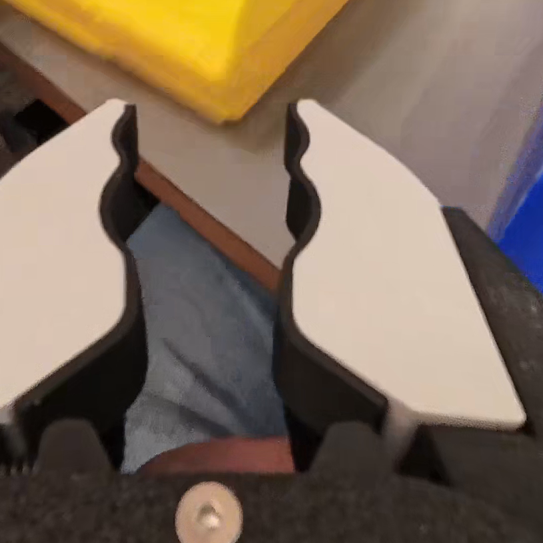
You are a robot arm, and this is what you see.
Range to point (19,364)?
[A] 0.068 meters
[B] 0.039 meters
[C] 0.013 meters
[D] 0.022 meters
[A]
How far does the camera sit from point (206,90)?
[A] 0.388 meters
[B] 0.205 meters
[B]
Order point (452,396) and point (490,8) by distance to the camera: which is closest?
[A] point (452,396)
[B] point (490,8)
[A]
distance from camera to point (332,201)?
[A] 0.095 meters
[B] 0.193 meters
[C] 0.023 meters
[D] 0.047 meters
[A]
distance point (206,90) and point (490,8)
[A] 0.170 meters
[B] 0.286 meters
[A]
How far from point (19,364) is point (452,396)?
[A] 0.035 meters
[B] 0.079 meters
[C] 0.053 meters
[C]
